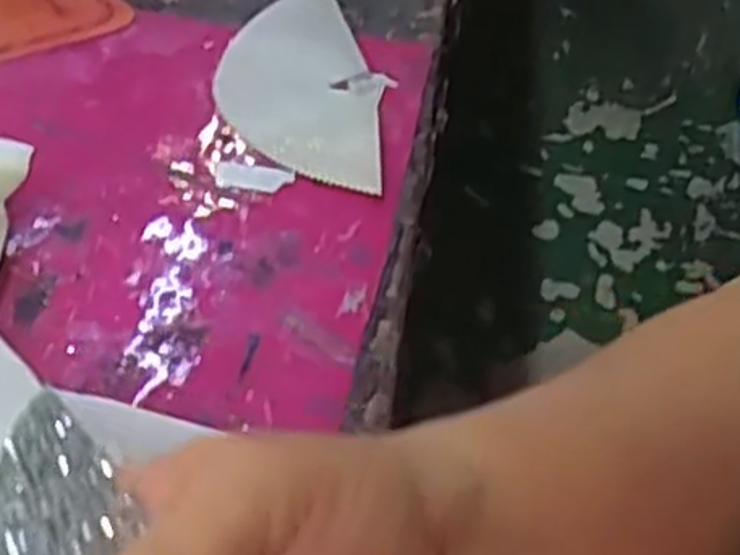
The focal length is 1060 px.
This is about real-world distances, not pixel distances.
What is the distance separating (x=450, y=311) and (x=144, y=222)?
0.87m

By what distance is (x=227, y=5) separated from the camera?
0.57 meters

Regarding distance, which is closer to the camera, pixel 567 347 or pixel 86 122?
pixel 86 122

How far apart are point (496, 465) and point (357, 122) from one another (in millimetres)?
259

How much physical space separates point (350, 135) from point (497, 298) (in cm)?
86.3

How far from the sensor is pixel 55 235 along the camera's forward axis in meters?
0.44

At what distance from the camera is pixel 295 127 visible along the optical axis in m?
0.50

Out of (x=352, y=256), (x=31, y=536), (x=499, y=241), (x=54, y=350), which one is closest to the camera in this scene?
(x=31, y=536)

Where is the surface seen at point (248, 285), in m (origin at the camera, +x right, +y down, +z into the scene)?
(-0.051, 0.003, 0.438)

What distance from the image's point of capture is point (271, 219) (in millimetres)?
462

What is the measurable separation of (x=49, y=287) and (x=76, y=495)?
22.5cm

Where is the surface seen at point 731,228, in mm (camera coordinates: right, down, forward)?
(478, -66, 1451)

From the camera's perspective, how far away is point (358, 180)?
472 millimetres

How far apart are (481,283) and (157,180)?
89.9 cm

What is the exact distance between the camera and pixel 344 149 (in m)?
0.49

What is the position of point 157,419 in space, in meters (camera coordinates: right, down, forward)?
(-0.074, 0.050, 0.365)

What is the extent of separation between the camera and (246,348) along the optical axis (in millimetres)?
417

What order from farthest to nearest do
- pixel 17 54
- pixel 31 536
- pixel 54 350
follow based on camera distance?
pixel 17 54
pixel 54 350
pixel 31 536

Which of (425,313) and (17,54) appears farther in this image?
(425,313)

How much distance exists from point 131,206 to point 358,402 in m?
0.14

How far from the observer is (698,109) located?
1555 mm

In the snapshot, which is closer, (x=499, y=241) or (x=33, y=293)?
(x=33, y=293)

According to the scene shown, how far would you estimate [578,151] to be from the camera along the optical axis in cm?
153.8
